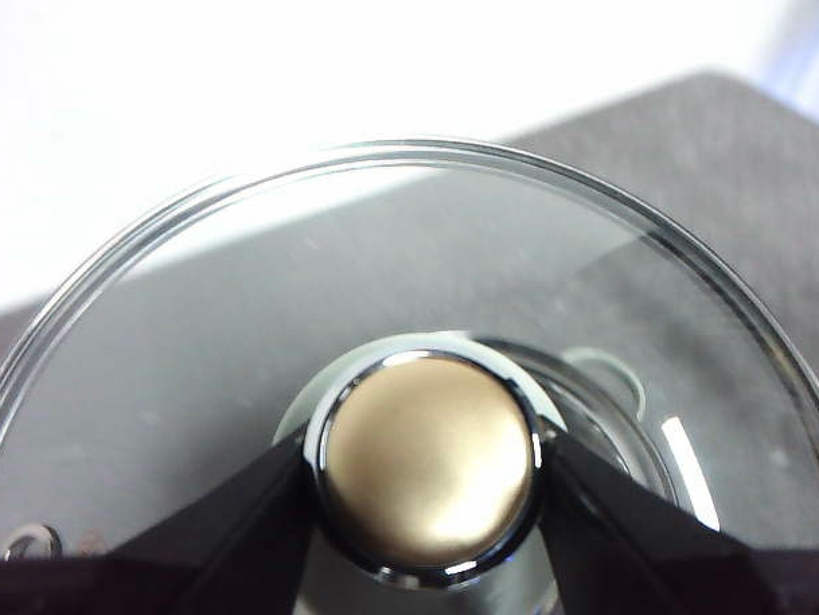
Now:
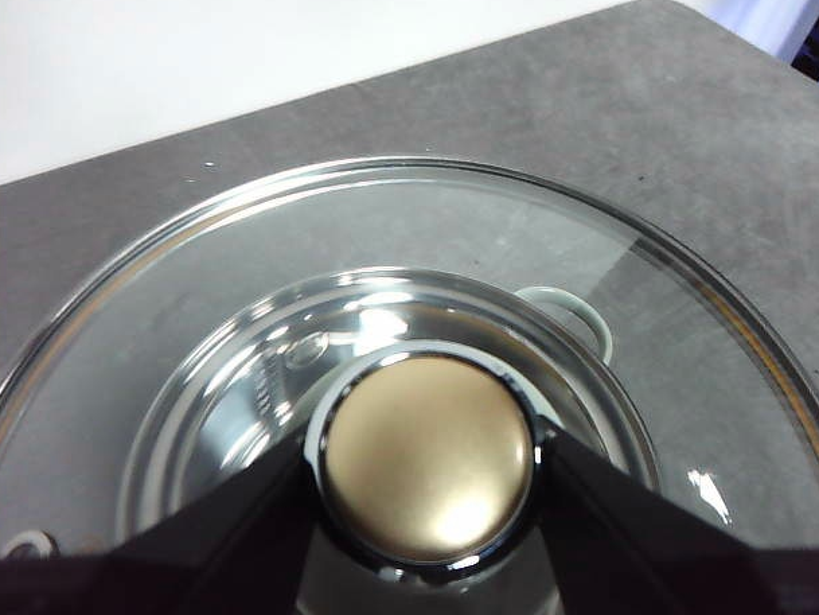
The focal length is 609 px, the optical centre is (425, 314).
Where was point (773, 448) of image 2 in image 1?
[809, 499]
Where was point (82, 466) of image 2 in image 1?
hidden
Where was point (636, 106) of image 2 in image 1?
[686, 176]
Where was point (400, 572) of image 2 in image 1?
moved
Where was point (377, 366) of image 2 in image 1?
moved
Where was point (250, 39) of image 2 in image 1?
[341, 133]
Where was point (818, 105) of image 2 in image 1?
out of view
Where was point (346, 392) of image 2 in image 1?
moved
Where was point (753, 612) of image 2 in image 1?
on the gripper
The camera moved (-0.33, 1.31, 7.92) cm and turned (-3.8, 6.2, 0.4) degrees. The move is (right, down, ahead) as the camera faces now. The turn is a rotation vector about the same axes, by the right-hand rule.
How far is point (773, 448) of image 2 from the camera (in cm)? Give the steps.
Same point in image 1: (809, 499)
Lens distortion: small
Without the rotation = (809, 499) rotated by (3.8, -6.2, -0.4) degrees = (718, 444)
Parallax in x = 718 - 773 = -55 px
Pixels from centre = 718 - 425 = 293 px
Depth = (focal length * move right - pixels from centre * move ahead) / parallax = (609 * (-0.33) - 293 * 7.92) / (-55) = (-200.97 - 2320.56) / (-55) = -2521.53 / (-55) = 45.8 cm
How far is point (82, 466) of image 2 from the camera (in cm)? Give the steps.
Same point in image 1: hidden, so can't triangulate
Depth ~ 18.4 cm
